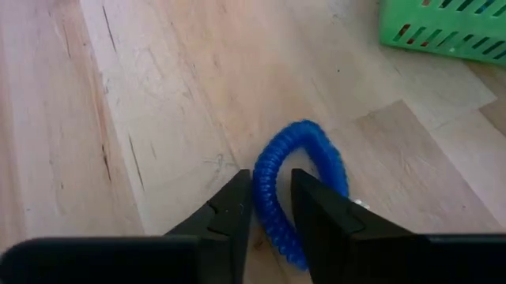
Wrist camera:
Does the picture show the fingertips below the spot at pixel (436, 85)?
yes
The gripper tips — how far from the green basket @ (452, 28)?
10.7 centimetres
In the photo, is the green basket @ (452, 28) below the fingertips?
no
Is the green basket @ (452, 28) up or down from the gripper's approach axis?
up
